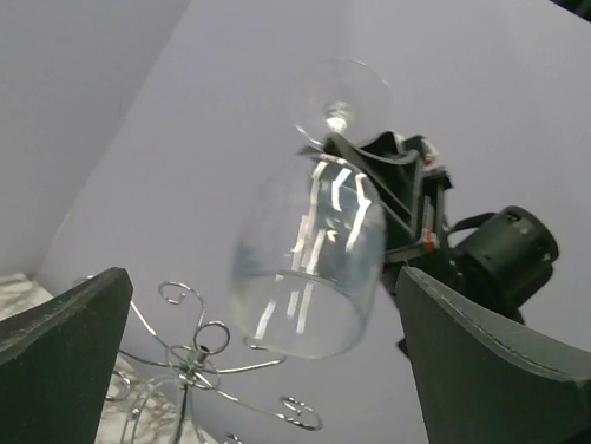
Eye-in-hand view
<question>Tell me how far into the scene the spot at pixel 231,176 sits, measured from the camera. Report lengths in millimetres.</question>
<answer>876 millimeters</answer>
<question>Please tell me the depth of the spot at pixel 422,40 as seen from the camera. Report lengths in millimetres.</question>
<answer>779 millimeters</answer>
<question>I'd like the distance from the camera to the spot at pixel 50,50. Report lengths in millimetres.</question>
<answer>694 millimeters</answer>
